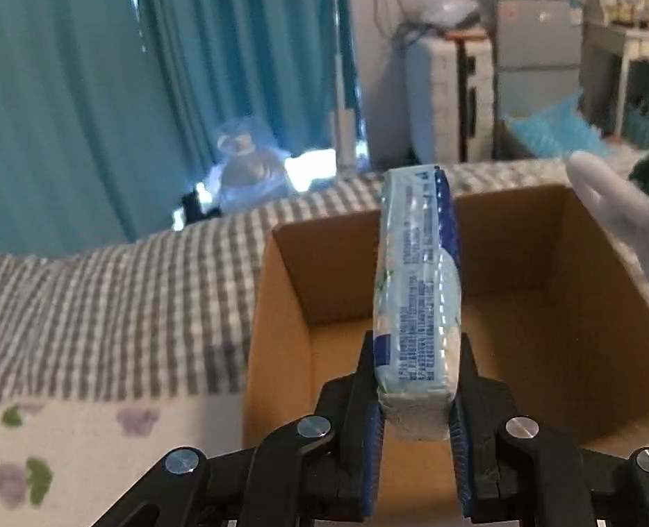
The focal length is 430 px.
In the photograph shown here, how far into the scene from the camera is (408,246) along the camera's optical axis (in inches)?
3.97

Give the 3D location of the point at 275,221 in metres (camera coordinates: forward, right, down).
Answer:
(0.456, -0.053, -0.044)

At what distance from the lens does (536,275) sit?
1.031 ft

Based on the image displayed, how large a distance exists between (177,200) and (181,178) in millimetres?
148

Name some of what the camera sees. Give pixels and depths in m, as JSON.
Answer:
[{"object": "open cardboard box", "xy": [527, 257], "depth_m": 0.302}, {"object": "floral quilt", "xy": [91, 437], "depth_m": 0.303}]

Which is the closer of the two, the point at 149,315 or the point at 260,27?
the point at 149,315

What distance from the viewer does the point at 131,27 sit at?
1.48 metres

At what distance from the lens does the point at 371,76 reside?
181.7cm

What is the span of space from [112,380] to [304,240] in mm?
228

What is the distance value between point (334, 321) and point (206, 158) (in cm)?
189.9

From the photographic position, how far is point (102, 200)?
4.217 feet

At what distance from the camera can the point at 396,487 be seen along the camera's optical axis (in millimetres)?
242

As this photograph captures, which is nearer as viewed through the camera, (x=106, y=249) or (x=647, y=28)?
(x=106, y=249)

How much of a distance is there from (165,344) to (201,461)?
322 mm

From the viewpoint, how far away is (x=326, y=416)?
8.3cm

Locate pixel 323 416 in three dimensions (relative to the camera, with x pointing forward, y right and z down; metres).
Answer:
(0.083, -0.001, 0.031)

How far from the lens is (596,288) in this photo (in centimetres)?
23.6

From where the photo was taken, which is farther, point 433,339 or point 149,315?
point 149,315
